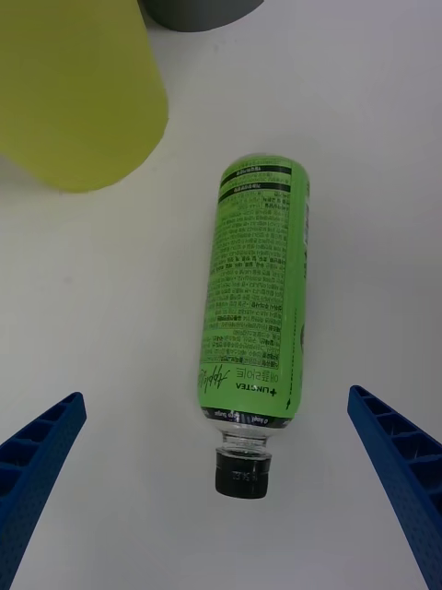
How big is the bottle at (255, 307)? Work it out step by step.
Actual size ≈ 20.1 cm
Edge pixels: (240, 497), (267, 156)
Apparent size = √((267 − 240)² + (497 − 156)²) = 342 px
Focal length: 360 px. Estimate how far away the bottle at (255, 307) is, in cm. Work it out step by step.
Depth = focal length × actual size ÷ apparent size = 360 × 20.1 ÷ 342 = 21.2 cm
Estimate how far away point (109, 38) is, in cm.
23.6
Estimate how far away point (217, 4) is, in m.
0.34
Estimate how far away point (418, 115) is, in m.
0.28
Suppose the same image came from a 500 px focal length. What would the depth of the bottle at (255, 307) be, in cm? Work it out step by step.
Depth = focal length × actual size ÷ apparent size = 500 × 20.1 ÷ 342 = 29.4 cm
